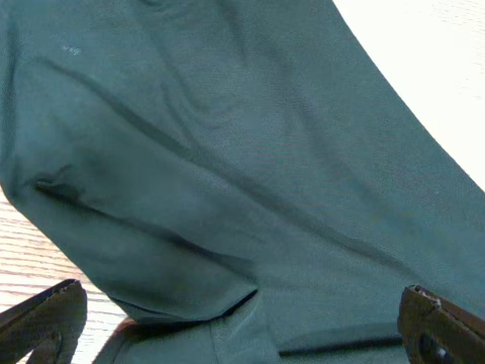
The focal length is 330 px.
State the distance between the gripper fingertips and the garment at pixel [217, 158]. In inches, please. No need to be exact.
7
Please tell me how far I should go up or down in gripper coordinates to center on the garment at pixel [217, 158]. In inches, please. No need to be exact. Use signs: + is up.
-1
